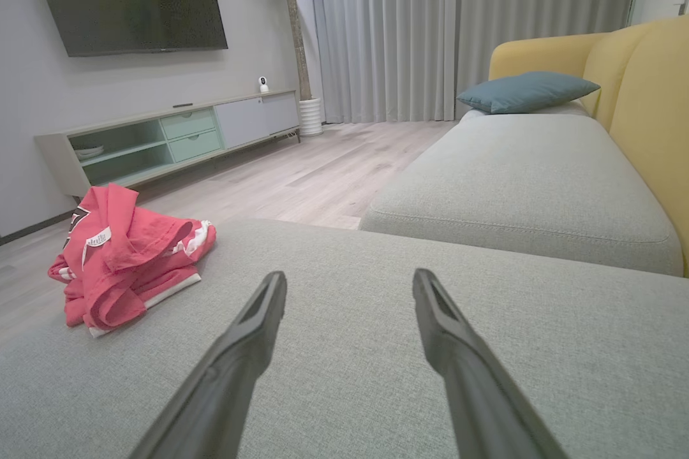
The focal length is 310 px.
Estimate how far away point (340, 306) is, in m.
0.33
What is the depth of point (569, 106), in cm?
146.3
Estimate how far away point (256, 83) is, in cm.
304.9
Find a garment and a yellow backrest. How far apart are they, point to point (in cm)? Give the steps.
Garment: at (127, 261), depth: about 35.1 cm
Yellow backrest: at (688, 128), depth: about 54.9 cm
Gap across the image: about 92.0 cm
Depth gap = 54.9 - 35.1 = 19.8 cm
Total distance = sqrt(gap across the image^2 + depth gap^2) = sqrt(92.0^2 + 19.8^2) = 94.1 cm
